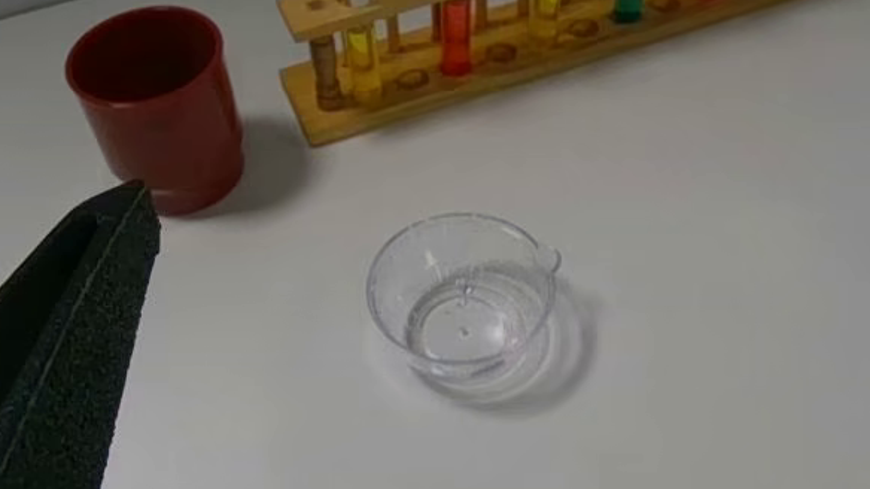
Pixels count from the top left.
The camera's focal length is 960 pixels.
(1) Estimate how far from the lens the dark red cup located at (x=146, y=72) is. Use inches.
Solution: 21.2 in
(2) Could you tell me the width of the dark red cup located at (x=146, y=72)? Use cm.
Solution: 7.5 cm
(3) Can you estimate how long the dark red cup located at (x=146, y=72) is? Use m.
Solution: 0.112 m
